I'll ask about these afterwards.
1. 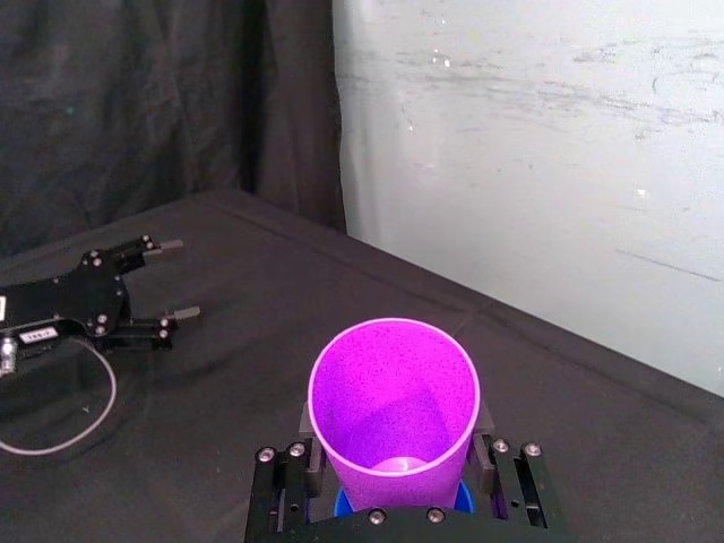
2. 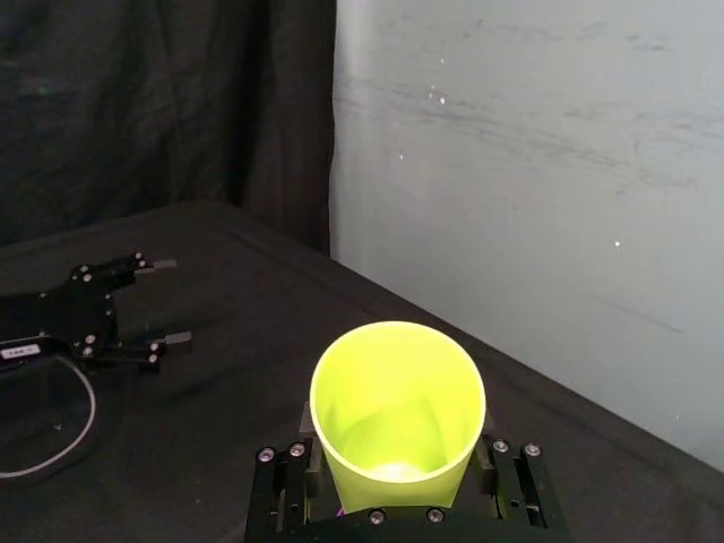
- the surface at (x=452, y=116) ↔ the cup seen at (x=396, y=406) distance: 0.629 m.
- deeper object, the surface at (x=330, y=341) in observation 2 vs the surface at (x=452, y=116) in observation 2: The surface at (x=452, y=116) in observation 2.
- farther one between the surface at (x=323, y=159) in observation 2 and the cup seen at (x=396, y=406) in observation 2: The surface at (x=323, y=159) in observation 2.
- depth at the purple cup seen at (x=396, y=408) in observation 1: 0.191 m.
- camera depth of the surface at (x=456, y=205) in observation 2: 0.773 m.
